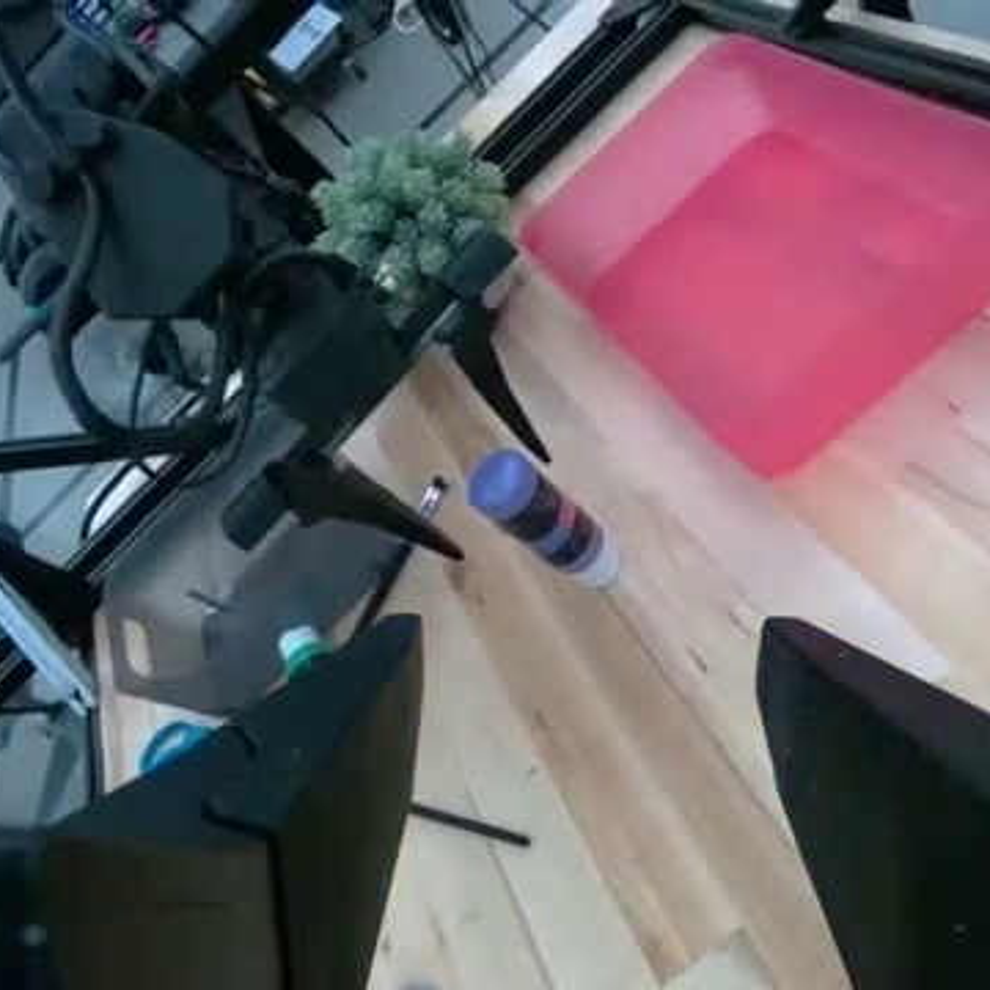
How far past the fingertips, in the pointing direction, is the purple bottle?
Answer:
Looks like 300 millimetres.
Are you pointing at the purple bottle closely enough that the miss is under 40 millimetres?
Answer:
no
